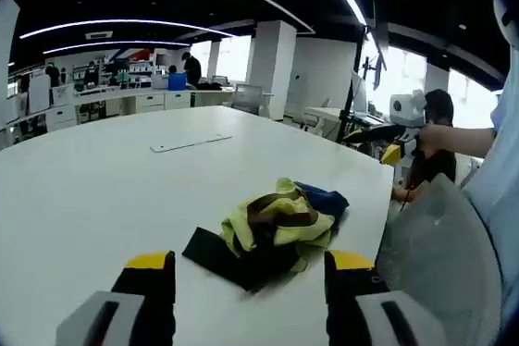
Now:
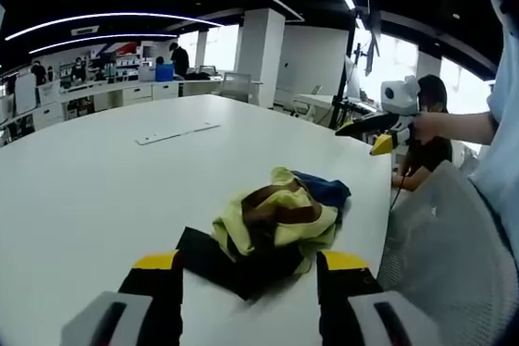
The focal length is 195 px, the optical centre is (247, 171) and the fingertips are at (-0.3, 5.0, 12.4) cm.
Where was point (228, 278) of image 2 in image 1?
[232, 272]
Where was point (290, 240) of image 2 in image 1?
[288, 240]
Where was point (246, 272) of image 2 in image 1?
[248, 267]
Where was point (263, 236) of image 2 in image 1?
[264, 236]
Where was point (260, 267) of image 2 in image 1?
[261, 263]
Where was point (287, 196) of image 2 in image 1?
[287, 203]
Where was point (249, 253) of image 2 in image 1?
[252, 249]
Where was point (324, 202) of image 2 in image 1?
[321, 210]
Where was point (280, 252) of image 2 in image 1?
[279, 250]
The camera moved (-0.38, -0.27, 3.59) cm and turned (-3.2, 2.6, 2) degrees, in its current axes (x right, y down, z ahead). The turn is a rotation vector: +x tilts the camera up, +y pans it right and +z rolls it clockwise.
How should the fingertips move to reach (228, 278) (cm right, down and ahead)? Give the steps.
Match in image 1: (232, 272)
Lens distortion: too large to triangulate
Estimated depth ~ 18.6 cm
Right of the camera ~ -2.1 cm
Down from the camera ~ 11.5 cm
Offset = (right, down, depth) - fingertips = (-2.1, 11.5, 18.6) - (-0.3, 5.0, 12.4) = (-1.8, 6.5, 6.2) cm
Between the fingers? no
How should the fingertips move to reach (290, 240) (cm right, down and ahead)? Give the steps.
Match in image 1: (288, 240)
Lens distortion: too large to triangulate
Estimated depth ~ 20.0 cm
Right of the camera ~ 4.7 cm
Down from the camera ~ 7.4 cm
Offset = (right, down, depth) - fingertips = (4.7, 7.4, 20.0) - (-0.3, 5.0, 12.4) = (5.0, 2.4, 7.6) cm
Between the fingers? no
